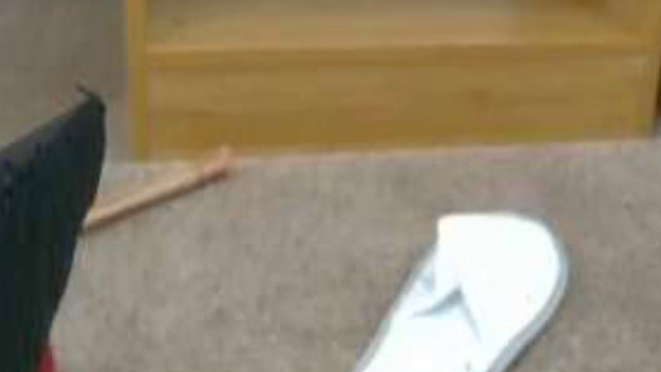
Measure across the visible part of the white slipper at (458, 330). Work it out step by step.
Real size ≈ 9.0 cm
Edge pixels: (399, 297), (513, 362)
Apparent size = √((513 - 399)² + (362 - 297)²) = 131 px
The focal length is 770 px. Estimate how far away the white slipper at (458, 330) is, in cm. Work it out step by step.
Depth = focal length · real size / apparent size = 770 · 9.0 / 131 = 52.9 cm
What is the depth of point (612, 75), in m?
0.845
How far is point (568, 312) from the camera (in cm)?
61.2
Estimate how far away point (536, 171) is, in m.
0.799
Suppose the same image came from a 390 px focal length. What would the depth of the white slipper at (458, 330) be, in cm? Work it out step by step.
Depth = focal length · real size / apparent size = 390 · 9.0 / 131 = 26.8 cm
